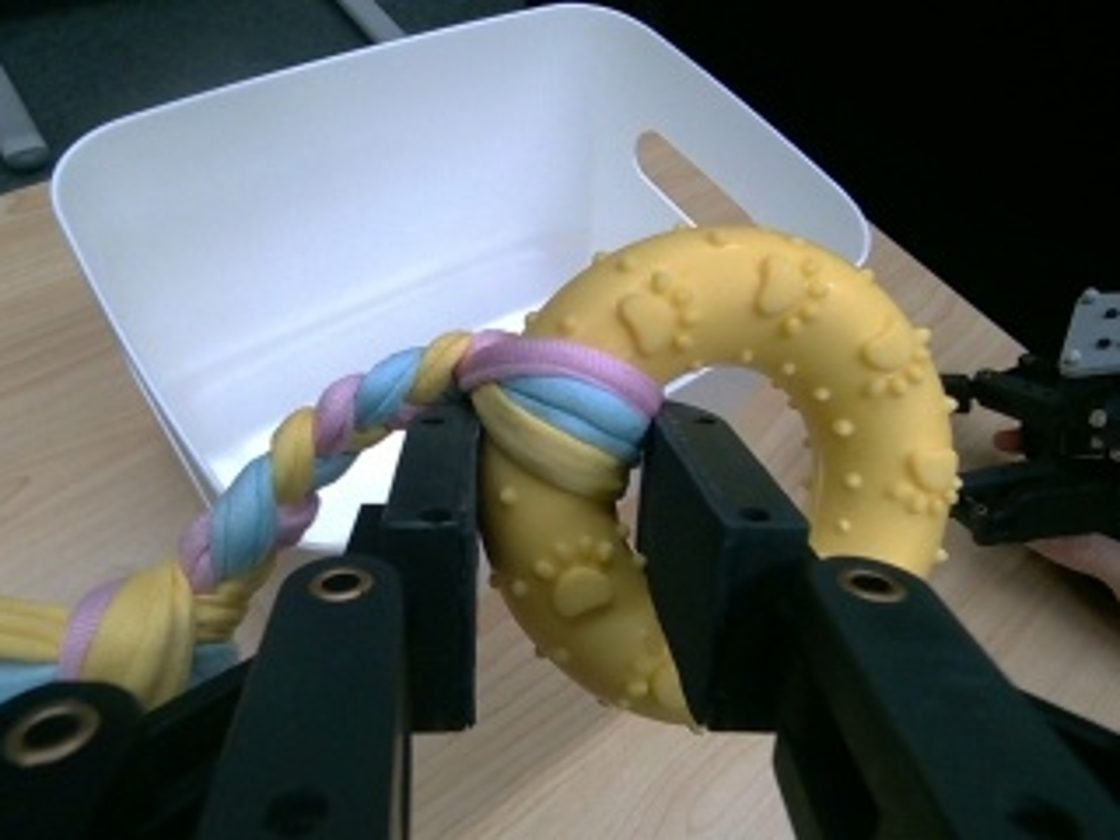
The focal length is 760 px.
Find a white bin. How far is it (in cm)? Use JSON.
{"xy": [271, 225], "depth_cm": 32.6}
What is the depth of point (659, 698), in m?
0.095
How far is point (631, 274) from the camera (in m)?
0.097
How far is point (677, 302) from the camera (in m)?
0.095
